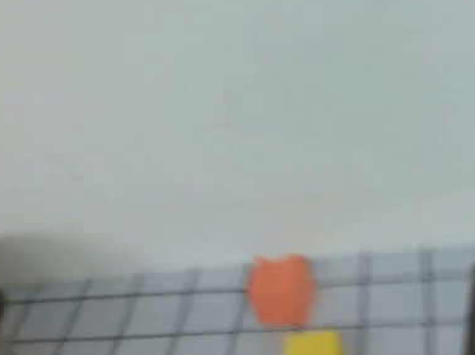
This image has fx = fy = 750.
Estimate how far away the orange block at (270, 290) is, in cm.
58.8
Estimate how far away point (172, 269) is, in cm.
64.1
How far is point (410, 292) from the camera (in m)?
0.573
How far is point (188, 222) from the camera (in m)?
0.614
